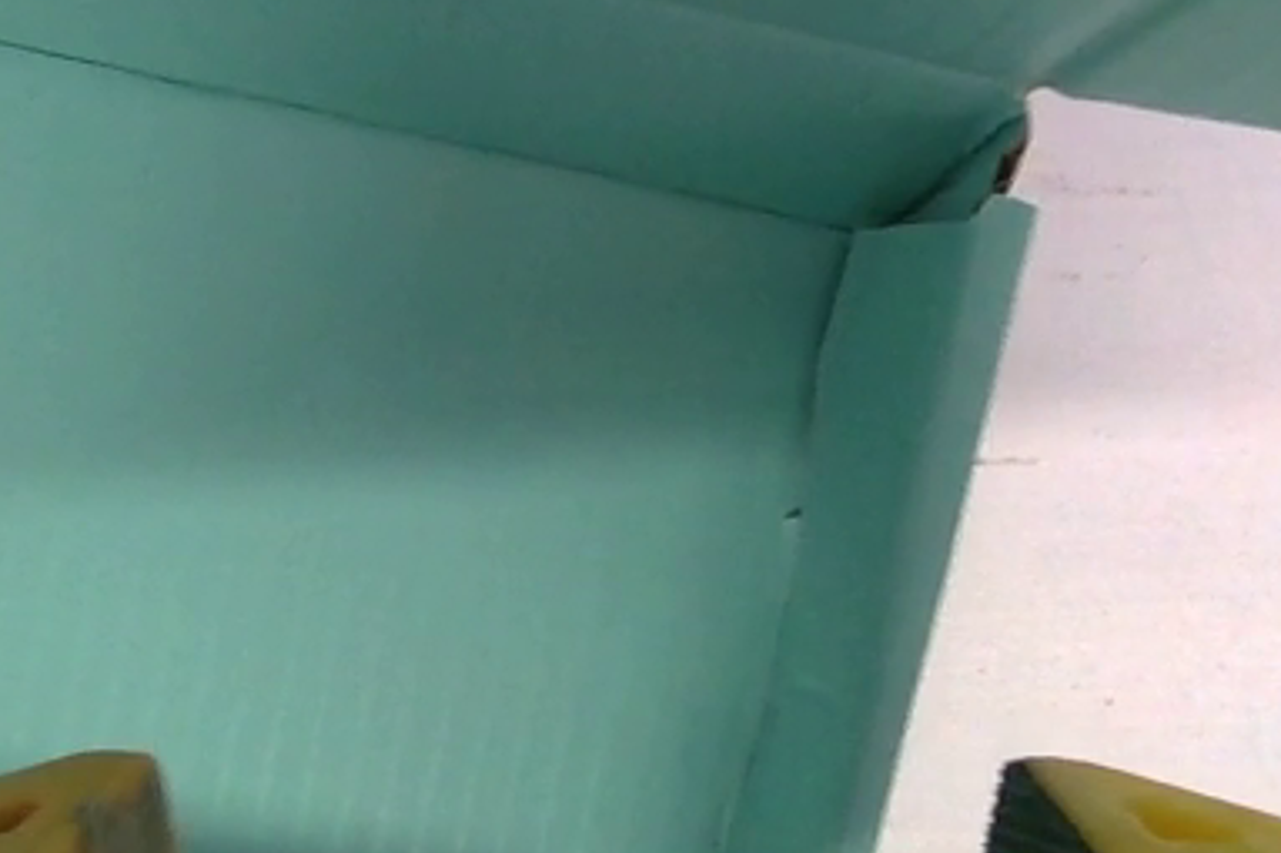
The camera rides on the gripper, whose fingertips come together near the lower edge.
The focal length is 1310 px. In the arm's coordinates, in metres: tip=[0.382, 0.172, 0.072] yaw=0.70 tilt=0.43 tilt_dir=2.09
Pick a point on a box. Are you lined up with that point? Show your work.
Box: at (259, 215)
Going straight down, the gripper lands at: (551, 640)
Gap right in the image ~ -0.032 m
Gap up in the image ~ 0.048 m
Image right, in the arm's axes = (cos(yaw), sin(yaw)) = (cos(0.70), sin(0.70)) = (0.765, 0.644)
Image up, in the arm's axes = (-sin(yaw), cos(yaw)) = (-0.644, 0.765)
Move = gap right * image right + gap up * image up = -0.032 * (0.765, 0.644) + 0.048 * (-0.644, 0.765) = (-0.055, 0.016) m
Goal = tip + move = (0.382, 0.172) + (-0.055, 0.016) = (0.327, 0.188) m
Distance to move = sqrt((-0.055)**2 + 0.016**2) = 0.057 m
Lined up (within 0.02 m)? 0.057 >= 0.02, so no
